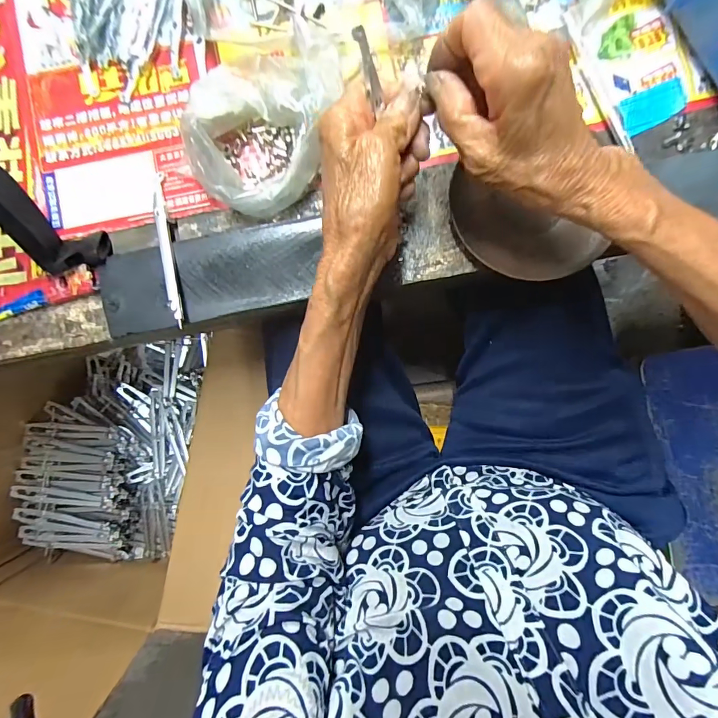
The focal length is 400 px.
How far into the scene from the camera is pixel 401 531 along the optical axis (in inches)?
11.61

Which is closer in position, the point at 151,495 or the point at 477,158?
the point at 477,158

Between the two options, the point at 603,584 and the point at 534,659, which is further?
the point at 603,584

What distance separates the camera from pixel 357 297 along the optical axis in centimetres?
23.0

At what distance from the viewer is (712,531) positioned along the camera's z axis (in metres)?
0.827

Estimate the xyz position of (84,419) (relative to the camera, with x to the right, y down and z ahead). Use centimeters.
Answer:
(-38.7, 8.5, 57.1)

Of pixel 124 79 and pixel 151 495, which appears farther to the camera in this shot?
pixel 151 495

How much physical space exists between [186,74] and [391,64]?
15.6cm

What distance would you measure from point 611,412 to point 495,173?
0.247 m

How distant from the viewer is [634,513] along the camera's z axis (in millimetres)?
346

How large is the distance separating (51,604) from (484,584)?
0.622 m

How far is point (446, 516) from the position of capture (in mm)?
296

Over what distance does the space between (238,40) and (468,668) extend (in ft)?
1.404

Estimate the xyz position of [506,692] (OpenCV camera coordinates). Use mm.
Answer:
(66, 149, 181)

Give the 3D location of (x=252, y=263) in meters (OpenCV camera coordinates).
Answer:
(-0.076, -0.069, 0.289)

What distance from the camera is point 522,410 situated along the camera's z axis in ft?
1.218

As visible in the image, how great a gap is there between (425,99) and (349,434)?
0.655 feet

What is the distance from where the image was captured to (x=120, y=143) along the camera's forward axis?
1.015 ft

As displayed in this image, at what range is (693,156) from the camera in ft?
0.954

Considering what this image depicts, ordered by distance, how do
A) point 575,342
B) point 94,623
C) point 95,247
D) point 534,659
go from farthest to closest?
point 94,623
point 575,342
point 95,247
point 534,659

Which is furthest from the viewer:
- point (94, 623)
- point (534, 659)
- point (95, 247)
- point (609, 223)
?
point (94, 623)

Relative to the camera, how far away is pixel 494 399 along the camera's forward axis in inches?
15.14

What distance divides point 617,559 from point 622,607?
29 mm
